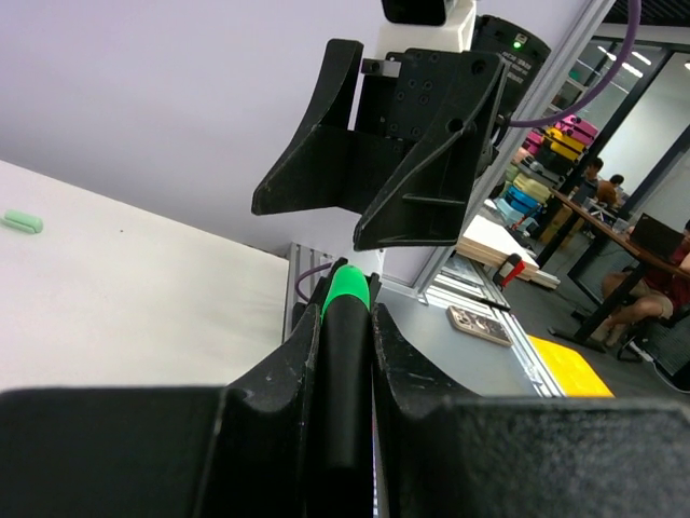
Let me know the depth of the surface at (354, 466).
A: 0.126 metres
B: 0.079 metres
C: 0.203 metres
B: 0.079 metres
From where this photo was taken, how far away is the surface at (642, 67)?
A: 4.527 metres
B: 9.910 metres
A: 4.527 metres
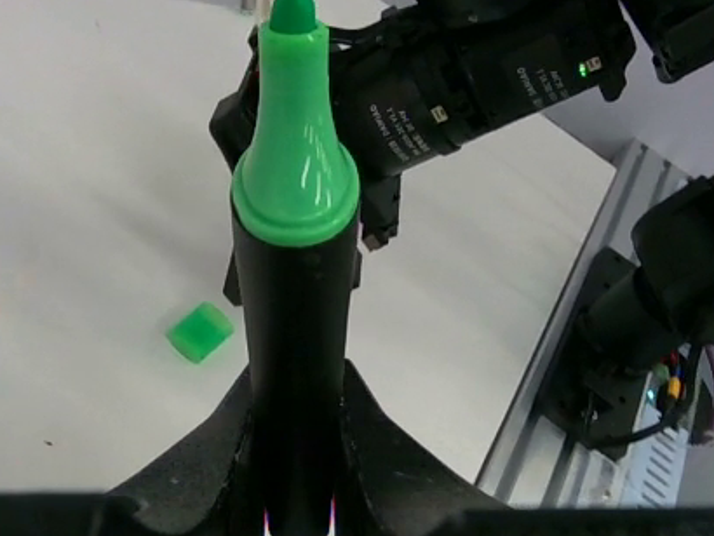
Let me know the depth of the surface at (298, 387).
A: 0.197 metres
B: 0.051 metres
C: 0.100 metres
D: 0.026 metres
C: 0.100 metres
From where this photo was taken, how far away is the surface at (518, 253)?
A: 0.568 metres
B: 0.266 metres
A: 0.568 metres
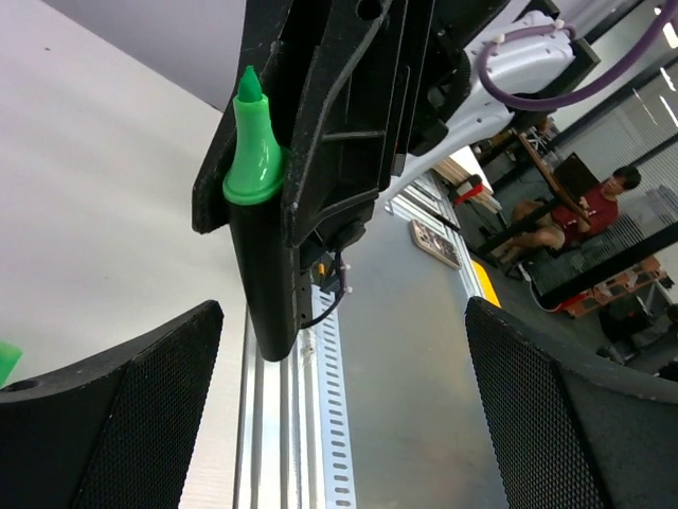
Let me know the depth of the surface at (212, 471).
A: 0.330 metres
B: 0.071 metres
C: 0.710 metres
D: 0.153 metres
A: 0.330 metres
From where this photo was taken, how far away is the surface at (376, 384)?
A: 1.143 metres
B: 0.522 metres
B: 0.522 metres
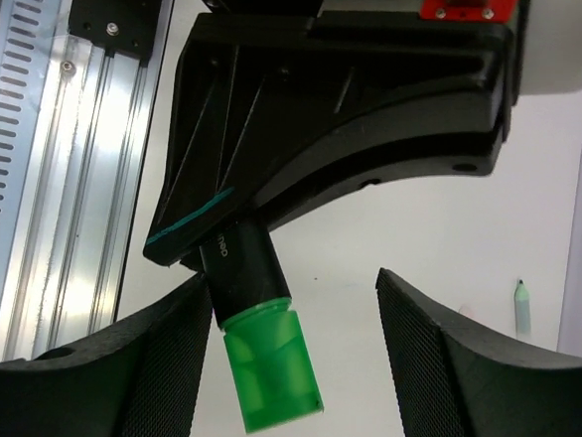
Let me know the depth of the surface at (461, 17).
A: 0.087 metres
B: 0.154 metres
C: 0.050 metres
A: 0.087 metres
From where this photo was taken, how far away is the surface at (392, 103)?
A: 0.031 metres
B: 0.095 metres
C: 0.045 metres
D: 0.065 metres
B: 0.095 metres
